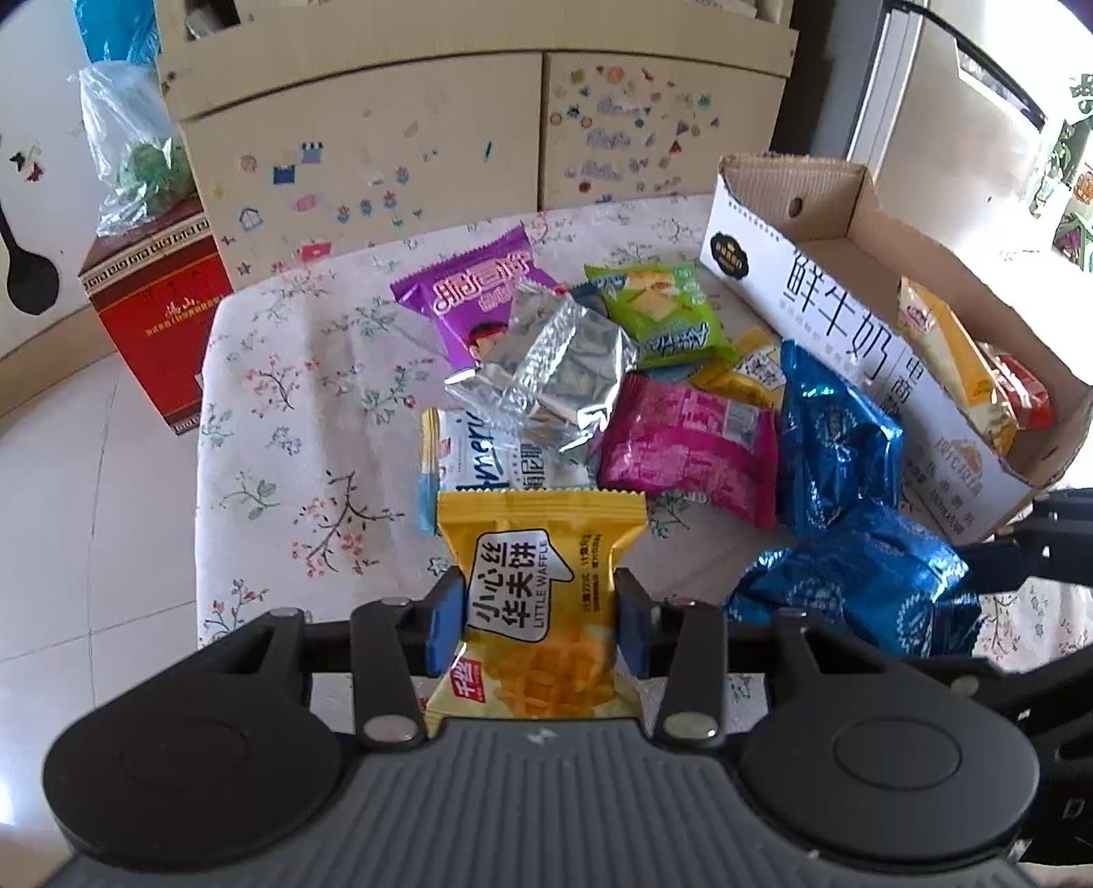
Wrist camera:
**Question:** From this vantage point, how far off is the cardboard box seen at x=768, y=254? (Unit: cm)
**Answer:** 28.1

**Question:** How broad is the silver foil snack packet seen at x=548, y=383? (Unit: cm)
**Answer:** 5.6

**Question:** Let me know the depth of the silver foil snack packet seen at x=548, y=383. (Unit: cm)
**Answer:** 20.8

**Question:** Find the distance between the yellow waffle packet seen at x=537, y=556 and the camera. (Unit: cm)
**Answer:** 13.8

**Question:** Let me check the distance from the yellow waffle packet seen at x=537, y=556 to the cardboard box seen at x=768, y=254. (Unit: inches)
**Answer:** 10.1

